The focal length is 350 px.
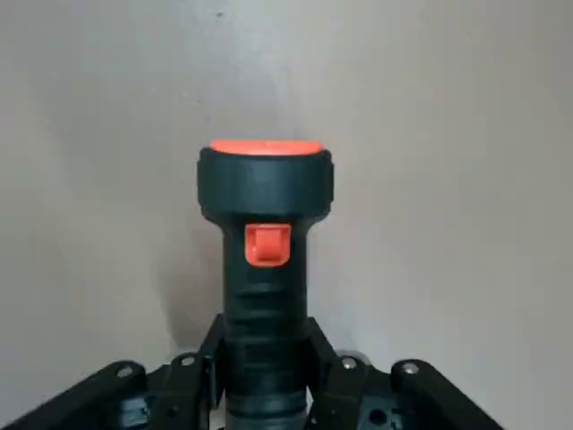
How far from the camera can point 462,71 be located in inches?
8.12

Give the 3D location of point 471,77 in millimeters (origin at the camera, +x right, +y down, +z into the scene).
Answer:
(110, -86, 207)

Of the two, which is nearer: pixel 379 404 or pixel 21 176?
pixel 379 404

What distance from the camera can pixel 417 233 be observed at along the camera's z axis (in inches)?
8.61

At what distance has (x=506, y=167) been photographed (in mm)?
217

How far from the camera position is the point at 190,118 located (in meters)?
0.20

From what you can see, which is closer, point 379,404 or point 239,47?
point 379,404

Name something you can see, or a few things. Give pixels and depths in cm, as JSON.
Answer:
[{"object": "scanner", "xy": [264, 232], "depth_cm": 10.9}]

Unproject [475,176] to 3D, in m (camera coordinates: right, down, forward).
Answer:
(0.118, -0.028, 0.216)

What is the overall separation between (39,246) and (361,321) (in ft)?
0.66

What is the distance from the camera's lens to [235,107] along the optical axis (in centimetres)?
19.9

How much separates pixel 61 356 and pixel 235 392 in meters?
0.15

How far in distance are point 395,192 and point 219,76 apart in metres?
0.12

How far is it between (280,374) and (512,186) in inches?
7.58

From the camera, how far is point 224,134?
0.20 metres

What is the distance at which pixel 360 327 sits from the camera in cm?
22.5

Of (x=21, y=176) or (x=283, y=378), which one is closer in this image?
(x=283, y=378)

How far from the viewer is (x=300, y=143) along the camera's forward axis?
0.11 metres
